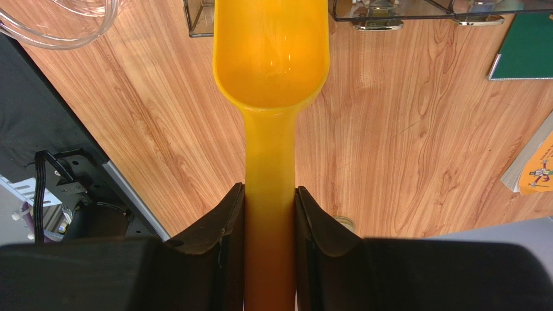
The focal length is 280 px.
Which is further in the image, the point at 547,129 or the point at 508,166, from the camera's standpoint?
the point at 508,166

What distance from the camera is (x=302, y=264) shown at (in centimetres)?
8.8

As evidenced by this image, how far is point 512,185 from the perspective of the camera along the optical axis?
1.300ft

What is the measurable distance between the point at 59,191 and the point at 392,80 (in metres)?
0.405

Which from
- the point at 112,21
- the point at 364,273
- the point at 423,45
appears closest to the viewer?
the point at 364,273

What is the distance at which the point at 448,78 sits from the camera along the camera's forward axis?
293mm

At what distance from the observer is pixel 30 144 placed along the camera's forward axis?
0.289 m

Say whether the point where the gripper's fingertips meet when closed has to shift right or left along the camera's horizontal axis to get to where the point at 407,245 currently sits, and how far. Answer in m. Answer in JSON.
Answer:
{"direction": "right", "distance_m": 0.017}

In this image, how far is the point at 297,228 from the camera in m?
0.108

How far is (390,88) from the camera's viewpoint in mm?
293

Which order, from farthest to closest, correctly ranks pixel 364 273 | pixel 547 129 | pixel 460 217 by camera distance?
1. pixel 460 217
2. pixel 547 129
3. pixel 364 273

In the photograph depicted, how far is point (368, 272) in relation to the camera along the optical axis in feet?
0.124

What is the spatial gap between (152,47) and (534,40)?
354mm

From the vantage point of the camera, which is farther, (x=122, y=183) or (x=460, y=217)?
(x=460, y=217)

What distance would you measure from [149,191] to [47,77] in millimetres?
168

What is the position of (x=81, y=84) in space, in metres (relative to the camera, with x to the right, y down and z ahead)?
(-0.179, -0.066, 0.258)

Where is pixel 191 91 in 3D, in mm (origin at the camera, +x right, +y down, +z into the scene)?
(-80, -62, 274)

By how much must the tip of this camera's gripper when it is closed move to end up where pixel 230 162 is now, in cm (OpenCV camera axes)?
(-5.1, -0.8, 19.2)

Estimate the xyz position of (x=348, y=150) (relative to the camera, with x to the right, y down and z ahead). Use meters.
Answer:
(0.094, -0.005, 0.349)

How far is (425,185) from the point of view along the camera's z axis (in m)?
0.411

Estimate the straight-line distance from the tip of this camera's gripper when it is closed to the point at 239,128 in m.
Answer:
0.171

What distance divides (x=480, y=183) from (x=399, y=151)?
173mm

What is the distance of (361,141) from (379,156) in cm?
4.1

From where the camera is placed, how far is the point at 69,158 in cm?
31.0

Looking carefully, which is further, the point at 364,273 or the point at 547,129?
the point at 547,129

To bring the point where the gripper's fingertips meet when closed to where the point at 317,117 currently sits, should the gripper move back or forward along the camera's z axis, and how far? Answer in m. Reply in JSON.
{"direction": "forward", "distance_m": 0.160}

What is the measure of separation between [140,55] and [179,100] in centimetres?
5.3
